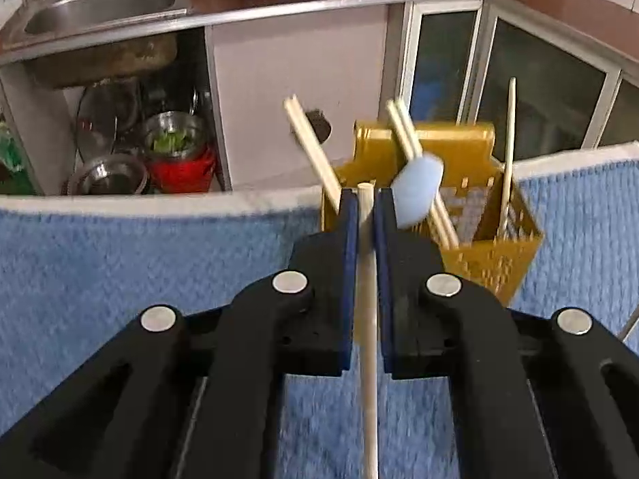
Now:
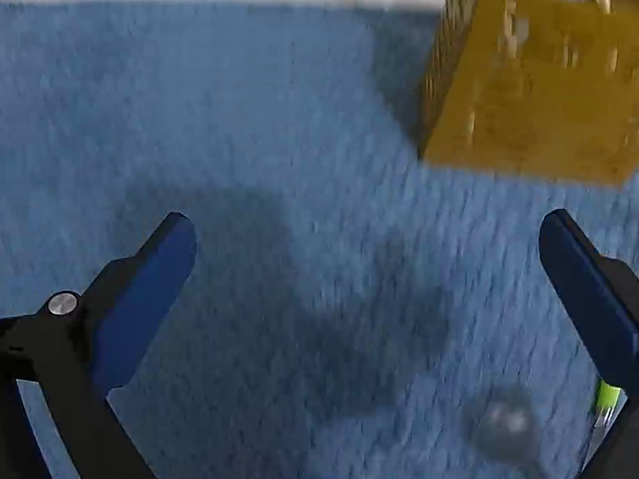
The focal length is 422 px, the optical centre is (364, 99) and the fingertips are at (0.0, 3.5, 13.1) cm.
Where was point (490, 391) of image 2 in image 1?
out of view
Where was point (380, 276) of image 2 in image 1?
[297, 423]
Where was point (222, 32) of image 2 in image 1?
[166, 244]
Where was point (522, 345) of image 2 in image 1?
[405, 460]
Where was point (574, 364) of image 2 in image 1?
[450, 468]
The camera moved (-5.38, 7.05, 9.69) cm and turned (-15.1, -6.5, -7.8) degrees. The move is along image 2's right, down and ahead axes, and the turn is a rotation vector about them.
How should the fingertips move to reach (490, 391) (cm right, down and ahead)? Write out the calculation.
Match in image 1: out of view, so can't triangulate
Depth by eye ~ 15.8 cm
Right of the camera ~ 6.0 cm
Down from the camera ~ 13.9 cm
Offset = (right, down, depth) - fingertips = (6.0, 13.9, 15.8) - (0.0, 3.5, 13.1) = (6.0, 10.4, 2.7) cm
If I closed now, would that point be between the fingertips? no
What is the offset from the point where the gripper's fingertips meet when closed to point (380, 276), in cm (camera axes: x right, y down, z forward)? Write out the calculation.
Match in image 1: (297, 423)
Lens distortion: too large to triangulate
Depth by eye ~ 19.8 cm
Right of the camera ~ 0.8 cm
Down from the camera ~ 8.9 cm
Offset = (right, down, depth) - fingertips = (0.8, 8.9, 19.8) - (0.0, 3.5, 13.1) = (0.8, 5.4, 6.7) cm
If I closed now, would that point be between the fingertips? no
